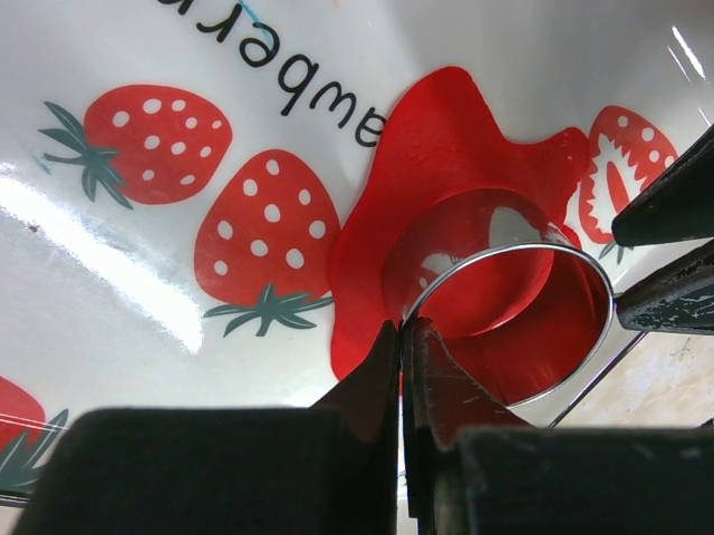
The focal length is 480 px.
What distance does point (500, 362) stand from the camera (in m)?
0.171

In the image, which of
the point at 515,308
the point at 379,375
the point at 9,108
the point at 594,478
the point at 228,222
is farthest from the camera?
the point at 515,308

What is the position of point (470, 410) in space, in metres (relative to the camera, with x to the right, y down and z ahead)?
(0.020, 0.025, 0.082)

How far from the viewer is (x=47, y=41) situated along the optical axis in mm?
119

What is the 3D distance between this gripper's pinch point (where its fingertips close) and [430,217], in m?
0.037

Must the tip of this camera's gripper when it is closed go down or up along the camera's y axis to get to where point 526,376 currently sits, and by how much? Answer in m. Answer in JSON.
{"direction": "down", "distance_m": 0.019}

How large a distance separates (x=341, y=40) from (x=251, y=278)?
0.254 ft

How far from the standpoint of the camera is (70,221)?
0.459 ft

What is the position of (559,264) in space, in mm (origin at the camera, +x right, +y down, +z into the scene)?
(71, -1, 162)

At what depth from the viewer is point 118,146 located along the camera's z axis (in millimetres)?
133

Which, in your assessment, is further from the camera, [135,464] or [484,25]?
[484,25]

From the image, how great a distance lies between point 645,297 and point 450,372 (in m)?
0.062

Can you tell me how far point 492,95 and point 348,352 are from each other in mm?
105

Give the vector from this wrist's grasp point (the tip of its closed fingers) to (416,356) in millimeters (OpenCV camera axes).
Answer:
(-2, 2, -33)

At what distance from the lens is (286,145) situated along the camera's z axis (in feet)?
0.467

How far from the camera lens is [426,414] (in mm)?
80

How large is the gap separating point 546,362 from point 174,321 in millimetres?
125

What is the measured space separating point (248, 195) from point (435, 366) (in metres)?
0.077

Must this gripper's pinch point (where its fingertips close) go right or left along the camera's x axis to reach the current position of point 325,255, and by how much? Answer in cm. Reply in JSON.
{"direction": "left", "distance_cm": 2.7}

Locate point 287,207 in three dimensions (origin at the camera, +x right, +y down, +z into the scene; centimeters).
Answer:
(-2.1, -1.8, 15.2)

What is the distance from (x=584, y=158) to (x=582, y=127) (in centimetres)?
1.2

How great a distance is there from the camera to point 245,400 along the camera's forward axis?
0.611 ft

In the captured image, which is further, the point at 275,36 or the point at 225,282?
the point at 225,282

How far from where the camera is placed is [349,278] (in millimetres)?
169

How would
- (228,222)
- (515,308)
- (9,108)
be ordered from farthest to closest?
1. (515,308)
2. (228,222)
3. (9,108)

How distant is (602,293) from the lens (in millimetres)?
140

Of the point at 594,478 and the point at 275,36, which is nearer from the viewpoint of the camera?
the point at 594,478
